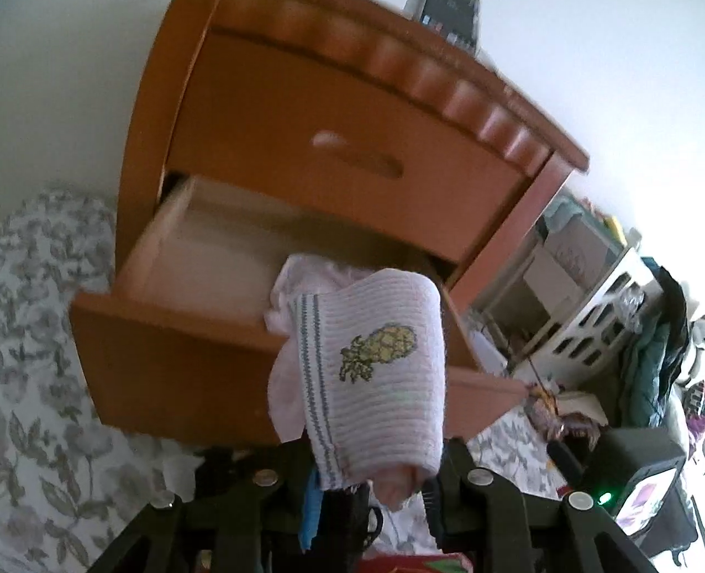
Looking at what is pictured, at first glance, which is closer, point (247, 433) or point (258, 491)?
point (258, 491)

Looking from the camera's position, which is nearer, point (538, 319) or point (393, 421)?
point (393, 421)

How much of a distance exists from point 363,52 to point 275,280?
271mm

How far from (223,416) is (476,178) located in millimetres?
348

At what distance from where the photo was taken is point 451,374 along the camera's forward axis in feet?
0.824

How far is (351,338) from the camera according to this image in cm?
9.9

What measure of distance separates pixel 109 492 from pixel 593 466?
0.445 metres

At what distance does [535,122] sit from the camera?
0.285 m

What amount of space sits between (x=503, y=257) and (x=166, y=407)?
420 mm

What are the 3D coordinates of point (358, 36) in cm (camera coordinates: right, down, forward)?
(0.2, -22.5, 24.2)

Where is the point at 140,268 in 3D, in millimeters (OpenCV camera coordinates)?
(-185, -21, 254)

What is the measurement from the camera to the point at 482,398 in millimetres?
272

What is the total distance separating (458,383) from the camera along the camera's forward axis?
0.251 meters

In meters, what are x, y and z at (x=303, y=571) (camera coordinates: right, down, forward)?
(-0.036, 0.183, 0.161)

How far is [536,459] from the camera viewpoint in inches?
23.63

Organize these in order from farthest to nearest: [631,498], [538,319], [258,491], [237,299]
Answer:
[538,319], [237,299], [631,498], [258,491]

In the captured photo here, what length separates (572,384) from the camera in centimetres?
89.1

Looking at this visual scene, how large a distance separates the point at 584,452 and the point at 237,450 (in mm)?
818

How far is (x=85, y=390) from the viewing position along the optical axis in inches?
12.92

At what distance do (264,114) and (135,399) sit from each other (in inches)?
10.52

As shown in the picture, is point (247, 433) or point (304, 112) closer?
point (247, 433)

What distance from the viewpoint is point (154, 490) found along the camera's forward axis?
288 mm

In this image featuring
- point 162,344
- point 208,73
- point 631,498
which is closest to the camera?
point 631,498
